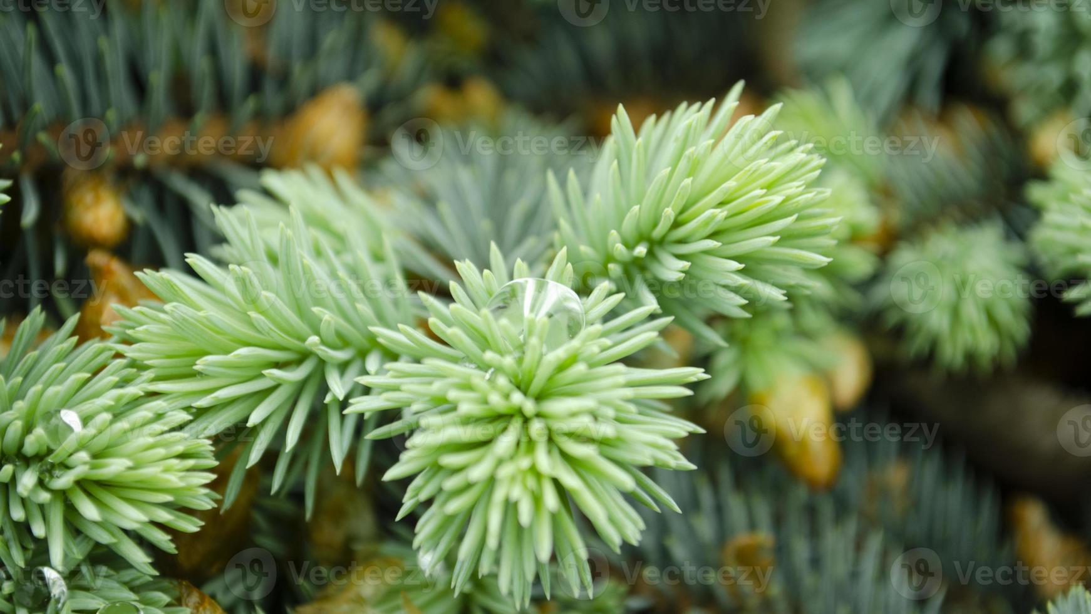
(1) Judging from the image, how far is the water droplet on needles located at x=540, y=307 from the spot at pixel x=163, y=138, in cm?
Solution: Roughly 7.3 centimeters in a straight line.
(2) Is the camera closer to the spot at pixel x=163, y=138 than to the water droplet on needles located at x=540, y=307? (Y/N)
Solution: N
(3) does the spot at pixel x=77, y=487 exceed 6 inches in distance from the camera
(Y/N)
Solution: N
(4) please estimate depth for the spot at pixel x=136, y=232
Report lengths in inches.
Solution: 5.7 inches, roughly.
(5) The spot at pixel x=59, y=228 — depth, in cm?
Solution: Close to 14.0 centimeters.
